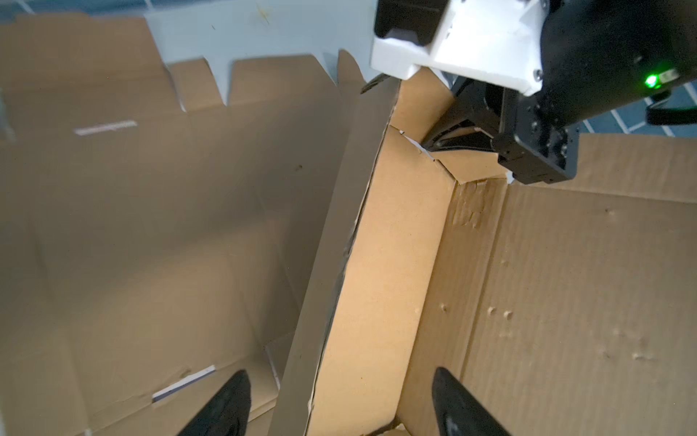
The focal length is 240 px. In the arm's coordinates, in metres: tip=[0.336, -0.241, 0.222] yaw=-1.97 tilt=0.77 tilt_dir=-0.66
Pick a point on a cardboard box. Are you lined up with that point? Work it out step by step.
Cardboard box: at (531, 288)
Where the gripper would land if lowered vertically: (293, 335)
Offset right in the image: about 0.205 m
Offset up in the image: about 0.041 m
Image right, in the arm's axes = (cos(yaw), sin(yaw)) = (cos(-1.97), sin(-1.97)) = (-0.389, -0.921)
Image up, in the arm's axes = (-sin(yaw), cos(yaw)) = (0.921, -0.389)
Move = offset right * image right + offset up * image up = 0.205 * (-0.389, -0.921) + 0.041 * (0.921, -0.389) = (-0.042, -0.205) m
Goal = tip + move = (0.336, -0.241) + (-0.042, -0.205) = (0.294, -0.446) m
Distance to move = sqrt((-0.042)^2 + (-0.205)^2) = 0.209 m
Lined up (within 0.02 m)? 0.209 >= 0.02, so no
